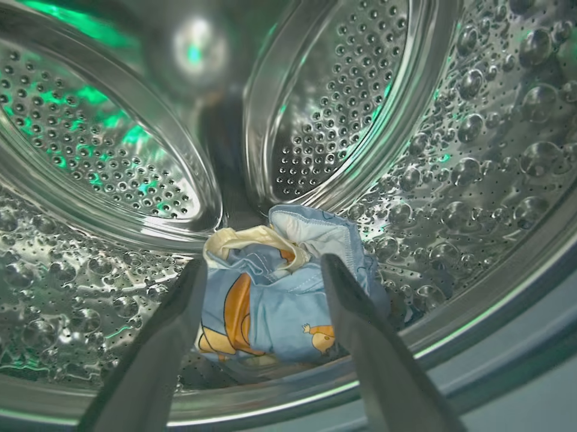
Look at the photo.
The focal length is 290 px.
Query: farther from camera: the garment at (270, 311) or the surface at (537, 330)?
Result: the garment at (270, 311)
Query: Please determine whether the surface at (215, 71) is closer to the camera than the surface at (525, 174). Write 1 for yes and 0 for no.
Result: 0
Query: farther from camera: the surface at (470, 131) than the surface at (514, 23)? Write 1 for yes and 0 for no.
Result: 1
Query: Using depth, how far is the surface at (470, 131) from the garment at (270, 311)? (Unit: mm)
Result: roughly 242 mm
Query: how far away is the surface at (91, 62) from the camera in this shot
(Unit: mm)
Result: roughly 267 mm
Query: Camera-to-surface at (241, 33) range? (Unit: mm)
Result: roughly 271 mm
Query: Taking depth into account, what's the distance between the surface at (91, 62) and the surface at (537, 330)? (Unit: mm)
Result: roughly 384 mm
